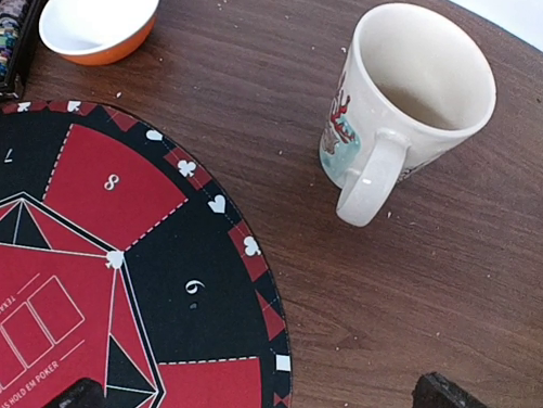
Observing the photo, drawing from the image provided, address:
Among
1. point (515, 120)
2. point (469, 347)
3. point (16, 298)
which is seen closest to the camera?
point (16, 298)

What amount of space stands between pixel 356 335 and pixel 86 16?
0.39m

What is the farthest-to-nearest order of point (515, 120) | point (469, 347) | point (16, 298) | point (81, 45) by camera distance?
point (515, 120) > point (81, 45) > point (469, 347) > point (16, 298)

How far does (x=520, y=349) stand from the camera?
28.3cm

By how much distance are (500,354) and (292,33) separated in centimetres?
37.4

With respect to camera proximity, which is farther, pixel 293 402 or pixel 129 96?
pixel 129 96

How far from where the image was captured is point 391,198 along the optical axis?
309mm

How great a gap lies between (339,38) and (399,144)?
0.22 metres

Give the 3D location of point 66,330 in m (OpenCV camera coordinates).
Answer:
(-0.162, 0.101, 0.251)

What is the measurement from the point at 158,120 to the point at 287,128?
0.11 m

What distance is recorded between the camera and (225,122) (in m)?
0.31

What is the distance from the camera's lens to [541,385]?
27.5 centimetres

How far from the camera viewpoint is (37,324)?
0.815 ft

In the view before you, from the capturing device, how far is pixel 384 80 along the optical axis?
10.25 inches

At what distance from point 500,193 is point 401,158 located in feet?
0.71

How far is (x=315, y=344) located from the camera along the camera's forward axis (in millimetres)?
270

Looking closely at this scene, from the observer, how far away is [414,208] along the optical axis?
30.9cm

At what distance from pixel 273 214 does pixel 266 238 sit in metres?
0.02

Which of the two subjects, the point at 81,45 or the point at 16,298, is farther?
the point at 81,45

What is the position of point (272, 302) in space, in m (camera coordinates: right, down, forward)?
(0.001, 0.075, 0.274)

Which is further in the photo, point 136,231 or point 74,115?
point 74,115

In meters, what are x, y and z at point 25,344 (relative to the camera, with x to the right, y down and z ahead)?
(-0.202, 0.117, 0.242)

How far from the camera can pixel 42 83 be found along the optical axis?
0.31 meters
